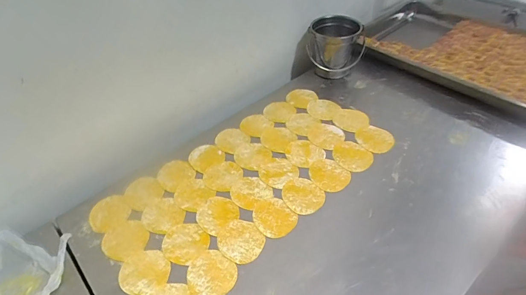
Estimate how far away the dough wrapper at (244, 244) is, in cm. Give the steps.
Edge pixels: (226, 226), (256, 258)
Physical size ≈ 7.9 cm
Apparent size = sqrt((256 - 226)^2 + (258 - 226)^2) = 44 px
Focal length ≈ 340 px
Depth = focal length * physical size / apparent size = 340 * 7.9 / 44 = 61.0 cm
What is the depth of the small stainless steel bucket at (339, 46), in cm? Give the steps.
Edge pixels: (335, 14), (335, 78)
Physical size ≈ 18.2 cm
Apparent size = 78 - 14 = 64 px
Depth = focal length * physical size / apparent size = 340 * 18.2 / 64 = 96.7 cm
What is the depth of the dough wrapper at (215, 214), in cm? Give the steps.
Edge pixels: (203, 229), (231, 200)
Physical size ≈ 8.0 cm
Apparent size = sqrt((231 - 203)^2 + (229 - 200)^2) = 40 px
Depth = focal length * physical size / apparent size = 340 * 8.0 / 40 = 68.0 cm
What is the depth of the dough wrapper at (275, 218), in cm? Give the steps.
Edge pixels: (257, 202), (289, 233)
Physical size ≈ 8.4 cm
Apparent size = sqrt((289 - 257)^2 + (233 - 202)^2) = 45 px
Depth = focal length * physical size / apparent size = 340 * 8.4 / 45 = 63.5 cm
